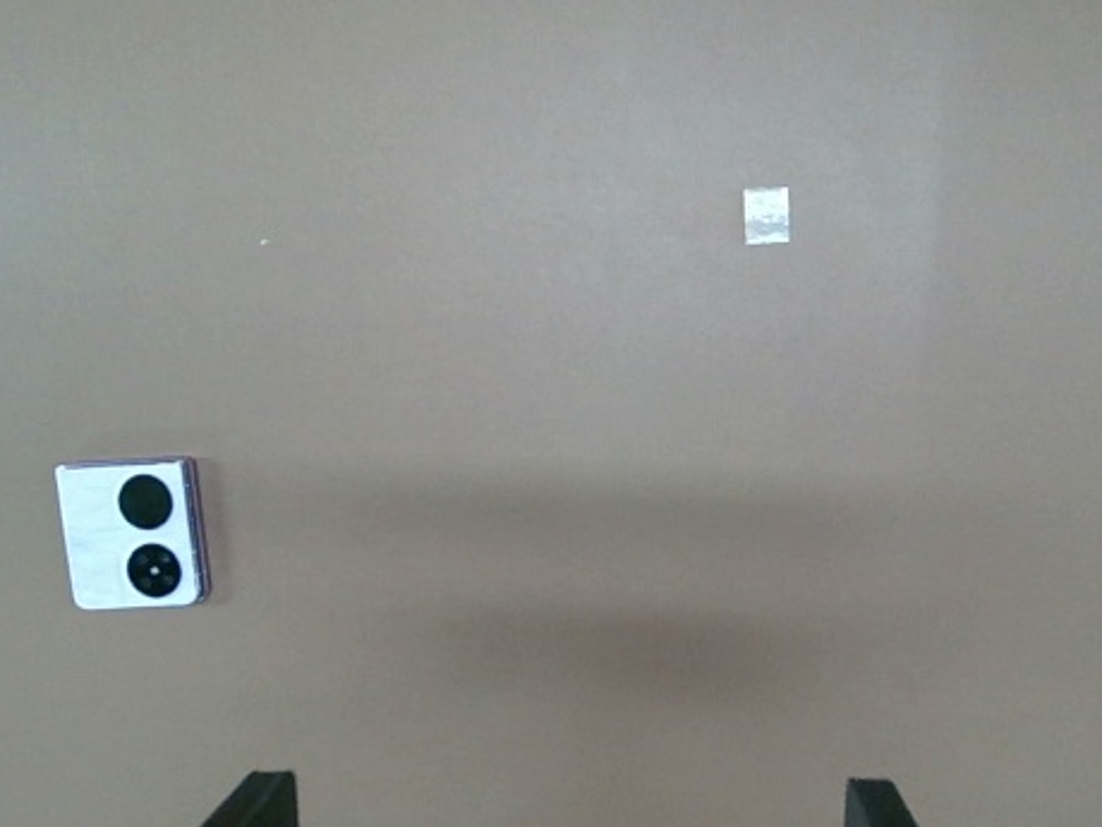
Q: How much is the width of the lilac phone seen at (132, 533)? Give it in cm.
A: 7.9 cm
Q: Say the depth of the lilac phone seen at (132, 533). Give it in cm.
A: 52.3 cm or so.
